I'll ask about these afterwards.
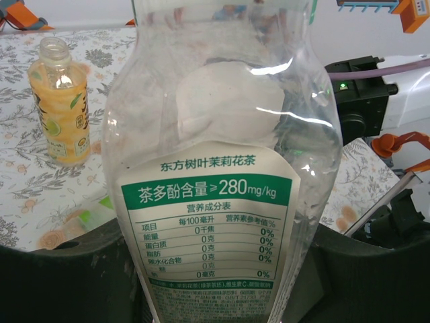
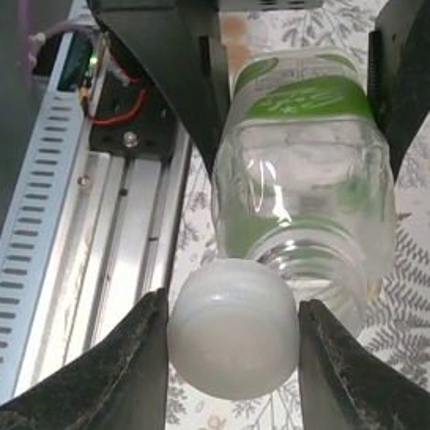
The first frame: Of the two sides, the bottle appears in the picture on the left.
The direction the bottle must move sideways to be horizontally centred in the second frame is left.
